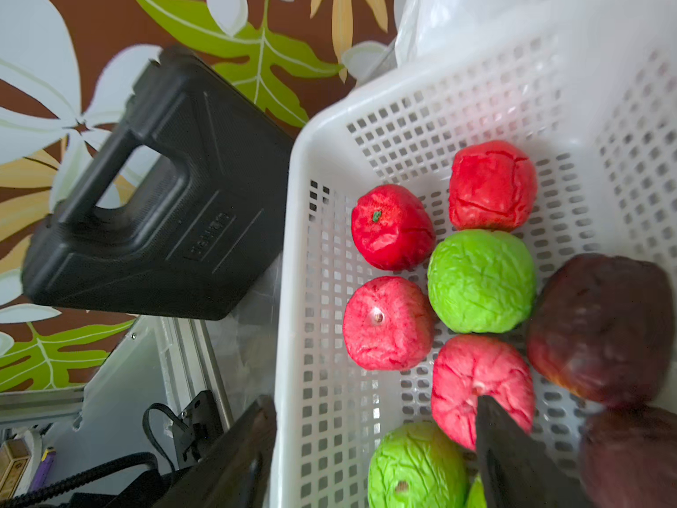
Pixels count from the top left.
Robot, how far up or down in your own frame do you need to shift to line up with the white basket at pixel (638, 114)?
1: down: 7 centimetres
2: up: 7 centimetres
2
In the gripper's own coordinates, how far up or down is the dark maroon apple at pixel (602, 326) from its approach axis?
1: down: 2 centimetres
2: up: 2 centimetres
1
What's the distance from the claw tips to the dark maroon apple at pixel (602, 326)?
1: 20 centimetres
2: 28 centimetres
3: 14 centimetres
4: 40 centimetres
3
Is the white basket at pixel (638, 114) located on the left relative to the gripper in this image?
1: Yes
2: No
2
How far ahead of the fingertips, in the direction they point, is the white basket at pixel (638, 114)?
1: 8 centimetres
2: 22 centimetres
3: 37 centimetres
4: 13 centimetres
4
